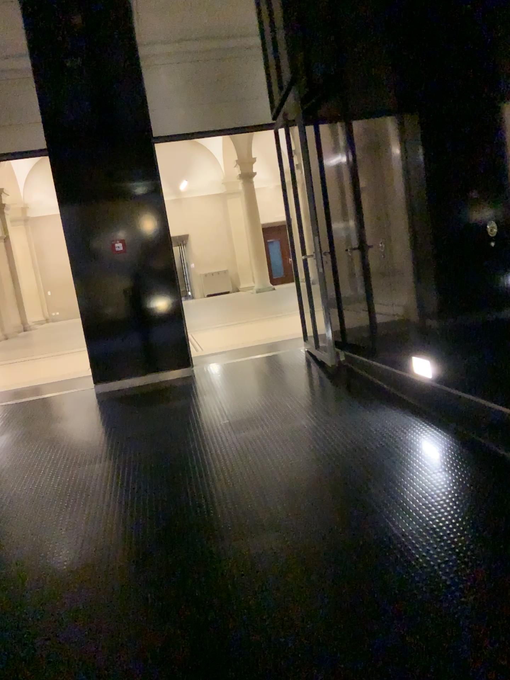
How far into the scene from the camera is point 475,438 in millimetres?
3480

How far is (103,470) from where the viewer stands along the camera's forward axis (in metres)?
3.68

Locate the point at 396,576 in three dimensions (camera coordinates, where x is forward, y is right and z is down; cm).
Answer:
(224, 56, 96)

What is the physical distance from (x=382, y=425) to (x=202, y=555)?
5.49 ft

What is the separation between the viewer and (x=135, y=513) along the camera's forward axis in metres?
3.11

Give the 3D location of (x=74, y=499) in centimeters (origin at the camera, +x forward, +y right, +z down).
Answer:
(331, -105, 98)

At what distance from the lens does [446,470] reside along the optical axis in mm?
3129

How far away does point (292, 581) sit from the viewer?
2301 mm

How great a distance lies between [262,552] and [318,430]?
135 centimetres

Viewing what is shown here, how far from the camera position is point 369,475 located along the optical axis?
3.12 metres

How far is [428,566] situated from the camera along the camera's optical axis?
7.45ft

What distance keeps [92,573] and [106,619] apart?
0.37 meters

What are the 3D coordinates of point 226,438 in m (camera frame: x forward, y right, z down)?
(3.91, -0.19, 0.73)

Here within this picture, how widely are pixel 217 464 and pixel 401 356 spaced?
60.7 inches

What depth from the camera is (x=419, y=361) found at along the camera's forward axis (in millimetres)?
3975

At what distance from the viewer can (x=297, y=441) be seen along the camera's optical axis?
3.69 meters
